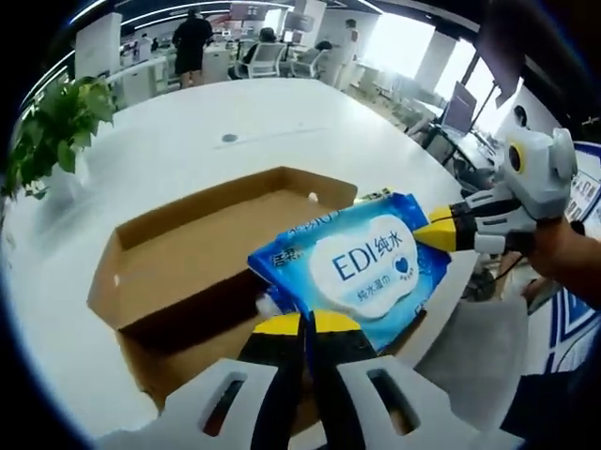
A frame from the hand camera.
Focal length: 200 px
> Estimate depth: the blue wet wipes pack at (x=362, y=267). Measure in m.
0.135
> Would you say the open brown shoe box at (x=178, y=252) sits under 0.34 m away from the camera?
Yes.
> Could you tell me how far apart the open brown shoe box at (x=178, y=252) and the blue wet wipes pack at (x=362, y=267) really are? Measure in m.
0.202
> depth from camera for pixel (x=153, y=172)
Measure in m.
0.320
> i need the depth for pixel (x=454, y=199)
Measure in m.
0.512
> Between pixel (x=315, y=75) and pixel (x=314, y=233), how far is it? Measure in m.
3.859
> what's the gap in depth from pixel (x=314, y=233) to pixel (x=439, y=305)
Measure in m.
0.146
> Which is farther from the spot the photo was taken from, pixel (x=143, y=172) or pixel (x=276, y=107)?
pixel (x=276, y=107)
